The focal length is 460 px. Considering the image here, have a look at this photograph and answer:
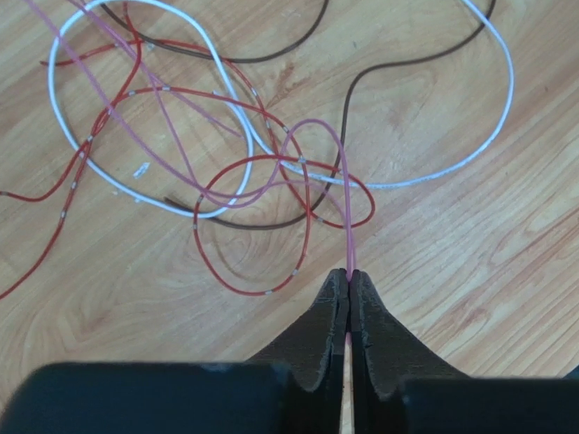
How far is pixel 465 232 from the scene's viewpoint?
0.213 metres

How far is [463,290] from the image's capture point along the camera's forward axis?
21.4 centimetres

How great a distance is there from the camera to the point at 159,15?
0.209m

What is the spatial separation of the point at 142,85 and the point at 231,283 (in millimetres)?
96

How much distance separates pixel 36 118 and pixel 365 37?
14.9 cm

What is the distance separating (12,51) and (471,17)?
20.4 centimetres

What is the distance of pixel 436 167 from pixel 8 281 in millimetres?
199

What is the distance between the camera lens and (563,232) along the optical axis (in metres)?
0.213

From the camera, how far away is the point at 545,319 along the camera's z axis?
215 mm

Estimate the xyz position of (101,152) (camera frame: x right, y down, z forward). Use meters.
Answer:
(-0.081, -0.028, 0.212)

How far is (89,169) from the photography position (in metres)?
0.213

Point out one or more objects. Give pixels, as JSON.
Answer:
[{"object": "brown wire", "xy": [345, 113]}, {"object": "red wire", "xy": [255, 292]}, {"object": "pink wire", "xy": [350, 234]}, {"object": "white wire", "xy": [511, 82]}]

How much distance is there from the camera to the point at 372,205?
213mm

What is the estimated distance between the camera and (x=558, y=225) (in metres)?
0.213

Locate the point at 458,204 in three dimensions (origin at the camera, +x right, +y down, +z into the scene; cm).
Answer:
(8.2, -0.6, 21.3)
